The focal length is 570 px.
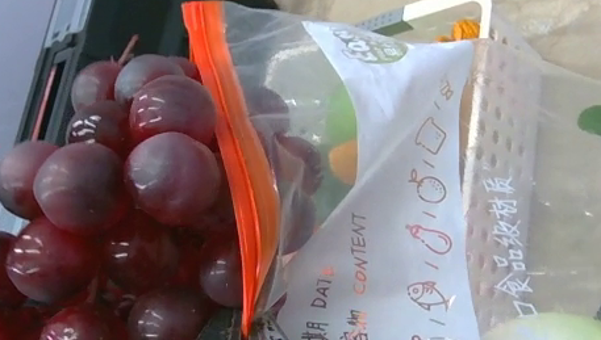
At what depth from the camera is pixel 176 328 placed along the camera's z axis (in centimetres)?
12.4

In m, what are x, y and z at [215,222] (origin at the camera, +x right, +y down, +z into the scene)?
(-0.021, 0.013, 0.135)

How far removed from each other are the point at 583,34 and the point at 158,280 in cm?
34.8

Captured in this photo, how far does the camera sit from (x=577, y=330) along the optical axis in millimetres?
292

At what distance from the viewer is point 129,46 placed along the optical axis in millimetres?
520

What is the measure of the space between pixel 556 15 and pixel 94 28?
0.392 m

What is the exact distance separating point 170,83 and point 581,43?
32.8 cm

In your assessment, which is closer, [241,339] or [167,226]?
[241,339]

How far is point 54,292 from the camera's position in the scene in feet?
0.419

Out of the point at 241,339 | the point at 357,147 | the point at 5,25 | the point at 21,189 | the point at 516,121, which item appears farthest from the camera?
the point at 5,25

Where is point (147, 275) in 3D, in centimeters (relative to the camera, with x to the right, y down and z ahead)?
(-3.6, 2.5, 13.1)

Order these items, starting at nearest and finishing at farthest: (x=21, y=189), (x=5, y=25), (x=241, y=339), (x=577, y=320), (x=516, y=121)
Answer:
(x=241, y=339) → (x=21, y=189) → (x=577, y=320) → (x=516, y=121) → (x=5, y=25)

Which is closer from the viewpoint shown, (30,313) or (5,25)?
(30,313)

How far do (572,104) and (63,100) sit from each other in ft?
1.381

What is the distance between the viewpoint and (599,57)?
37.0cm

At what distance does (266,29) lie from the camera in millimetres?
179

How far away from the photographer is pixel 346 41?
18.5 centimetres

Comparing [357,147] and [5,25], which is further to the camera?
[5,25]

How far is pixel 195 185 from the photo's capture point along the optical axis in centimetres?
12.6

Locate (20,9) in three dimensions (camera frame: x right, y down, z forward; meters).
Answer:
(-0.400, -0.229, 0.784)

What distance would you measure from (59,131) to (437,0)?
34.7 cm

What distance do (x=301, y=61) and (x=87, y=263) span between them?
0.089 m

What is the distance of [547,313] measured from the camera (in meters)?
0.294
